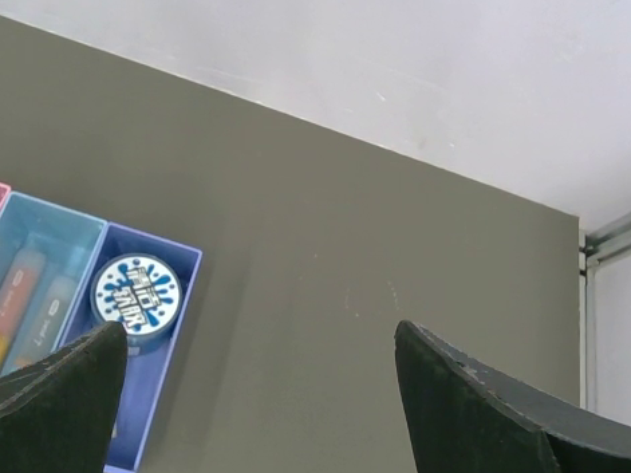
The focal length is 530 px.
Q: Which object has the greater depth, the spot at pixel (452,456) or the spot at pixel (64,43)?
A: the spot at pixel (64,43)
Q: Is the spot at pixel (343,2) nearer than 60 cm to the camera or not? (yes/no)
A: yes
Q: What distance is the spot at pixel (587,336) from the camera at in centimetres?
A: 57.9 cm
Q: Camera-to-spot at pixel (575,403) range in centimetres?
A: 52.3 cm
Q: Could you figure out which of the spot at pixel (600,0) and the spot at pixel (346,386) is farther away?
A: the spot at pixel (346,386)
